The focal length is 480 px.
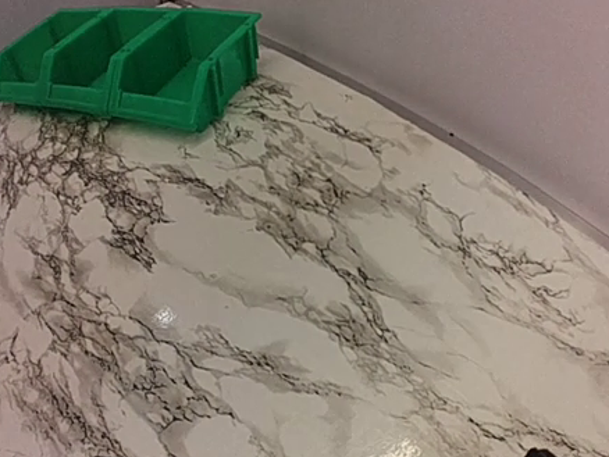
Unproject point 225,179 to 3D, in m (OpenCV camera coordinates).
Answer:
(-0.077, -0.048, 0.467)

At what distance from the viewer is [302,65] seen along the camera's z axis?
24.04 inches

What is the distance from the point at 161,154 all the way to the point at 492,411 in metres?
0.41

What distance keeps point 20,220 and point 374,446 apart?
0.41 metres

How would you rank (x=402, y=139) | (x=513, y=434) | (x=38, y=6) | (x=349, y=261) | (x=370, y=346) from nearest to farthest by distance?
(x=513, y=434) < (x=370, y=346) < (x=349, y=261) < (x=402, y=139) < (x=38, y=6)

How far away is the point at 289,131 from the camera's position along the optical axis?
0.52 m

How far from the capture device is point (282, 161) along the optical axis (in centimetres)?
48.1

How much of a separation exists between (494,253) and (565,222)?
9.2cm

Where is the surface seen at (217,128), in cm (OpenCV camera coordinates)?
(-9.7, -11.2, 52.4)

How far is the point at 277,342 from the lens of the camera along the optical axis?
347mm

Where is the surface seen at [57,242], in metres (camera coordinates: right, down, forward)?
(-0.238, 0.012, 0.422)

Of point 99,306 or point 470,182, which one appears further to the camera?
point 470,182

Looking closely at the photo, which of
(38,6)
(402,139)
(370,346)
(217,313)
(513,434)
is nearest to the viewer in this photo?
(513,434)

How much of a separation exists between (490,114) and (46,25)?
0.64m

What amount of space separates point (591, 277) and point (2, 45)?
3.041 feet

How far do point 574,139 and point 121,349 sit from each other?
0.44 meters

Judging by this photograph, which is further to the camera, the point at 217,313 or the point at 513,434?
the point at 217,313

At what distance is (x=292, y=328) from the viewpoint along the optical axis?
1.163 ft

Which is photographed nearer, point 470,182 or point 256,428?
point 256,428

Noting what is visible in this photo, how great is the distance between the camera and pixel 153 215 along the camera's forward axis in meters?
0.44

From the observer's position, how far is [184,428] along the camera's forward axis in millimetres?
303

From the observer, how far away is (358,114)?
53.2 cm

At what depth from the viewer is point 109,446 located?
293mm
